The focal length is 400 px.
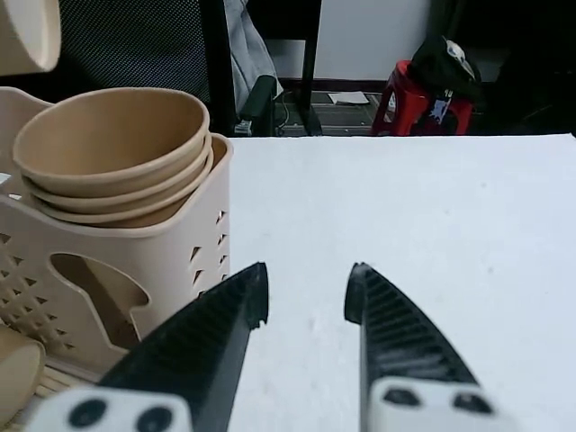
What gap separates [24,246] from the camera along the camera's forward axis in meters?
0.175

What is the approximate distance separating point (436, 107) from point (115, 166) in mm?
1325

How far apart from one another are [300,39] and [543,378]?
5.845ft

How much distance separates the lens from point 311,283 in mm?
331

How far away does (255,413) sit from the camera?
0.252 metres

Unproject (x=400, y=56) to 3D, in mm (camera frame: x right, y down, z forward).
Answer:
(518, -799, 2034)

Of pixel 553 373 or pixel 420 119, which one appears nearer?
pixel 553 373

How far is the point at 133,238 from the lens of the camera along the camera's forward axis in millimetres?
145

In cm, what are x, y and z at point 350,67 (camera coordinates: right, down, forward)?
(27.0, -75.1, 205.9)

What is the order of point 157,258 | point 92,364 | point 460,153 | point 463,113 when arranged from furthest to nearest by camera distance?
point 463,113
point 460,153
point 92,364
point 157,258

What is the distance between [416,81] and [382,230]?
1.147m

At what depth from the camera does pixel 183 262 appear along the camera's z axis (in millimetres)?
172

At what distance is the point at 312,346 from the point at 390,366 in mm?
214

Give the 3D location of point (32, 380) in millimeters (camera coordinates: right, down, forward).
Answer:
(-159, 99, 244)

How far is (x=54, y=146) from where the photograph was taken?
174mm

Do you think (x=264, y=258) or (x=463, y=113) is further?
(x=463, y=113)

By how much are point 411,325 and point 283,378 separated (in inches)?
7.61

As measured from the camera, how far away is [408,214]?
40.1cm

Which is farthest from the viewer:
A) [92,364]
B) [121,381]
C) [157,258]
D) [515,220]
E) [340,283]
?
[515,220]

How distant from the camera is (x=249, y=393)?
26.1cm

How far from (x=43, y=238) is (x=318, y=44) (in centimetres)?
198.6

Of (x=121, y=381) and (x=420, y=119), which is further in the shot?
(x=420, y=119)

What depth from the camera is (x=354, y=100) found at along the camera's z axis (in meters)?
2.119
